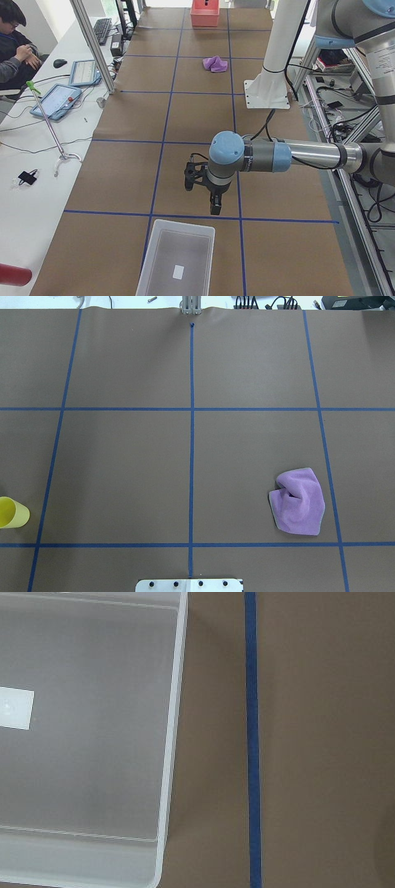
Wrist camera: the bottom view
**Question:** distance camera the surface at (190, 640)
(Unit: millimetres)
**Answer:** 414 mm

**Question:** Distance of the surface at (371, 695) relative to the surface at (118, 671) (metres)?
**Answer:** 0.225 m

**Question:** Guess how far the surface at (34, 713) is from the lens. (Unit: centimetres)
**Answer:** 41.5 cm

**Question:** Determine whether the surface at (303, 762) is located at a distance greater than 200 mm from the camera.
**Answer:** yes

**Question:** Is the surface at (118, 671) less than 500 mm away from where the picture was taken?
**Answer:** yes

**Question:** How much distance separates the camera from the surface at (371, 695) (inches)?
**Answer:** 15.9 in

